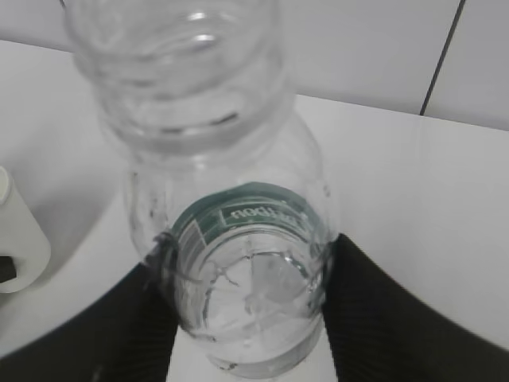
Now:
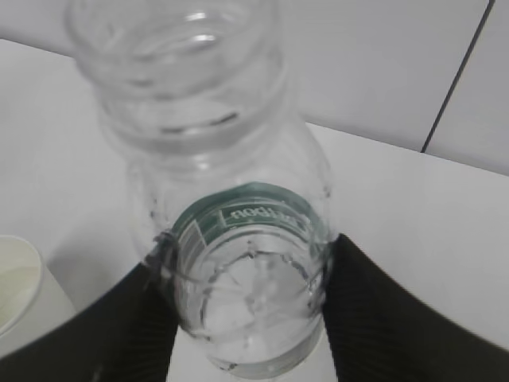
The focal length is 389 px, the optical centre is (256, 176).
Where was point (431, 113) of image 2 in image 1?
[428, 73]
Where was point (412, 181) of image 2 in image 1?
[413, 146]
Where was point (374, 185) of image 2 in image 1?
[375, 153]
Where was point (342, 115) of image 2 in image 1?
[336, 84]
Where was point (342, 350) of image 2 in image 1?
on the gripper
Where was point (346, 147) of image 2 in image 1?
[343, 117]
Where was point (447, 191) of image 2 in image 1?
[450, 152]
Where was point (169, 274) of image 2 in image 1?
on the gripper
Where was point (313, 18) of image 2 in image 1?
out of view
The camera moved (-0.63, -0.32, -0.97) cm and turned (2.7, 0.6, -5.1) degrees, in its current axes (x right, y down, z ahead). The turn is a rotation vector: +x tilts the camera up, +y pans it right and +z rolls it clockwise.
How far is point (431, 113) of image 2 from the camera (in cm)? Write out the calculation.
Same point in image 1: (428, 73)
Lens distortion: small
Without the rotation = (428, 73) rotated by (-2.7, -0.6, 5.1) degrees = (429, 108)
Disparity in y = 108 - 113 = -5 px, too small to triangulate
Depth by eye ≈ 37.8 cm
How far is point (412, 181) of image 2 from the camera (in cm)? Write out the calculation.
Same point in image 1: (413, 146)
Lens distortion: small
Without the rotation = (413, 146) rotated by (-2.7, -0.6, 5.1) degrees = (409, 178)
Disparity in x = 409 - 412 = -3 px, too small to triangulate
Depth by eye ≈ 38.4 cm
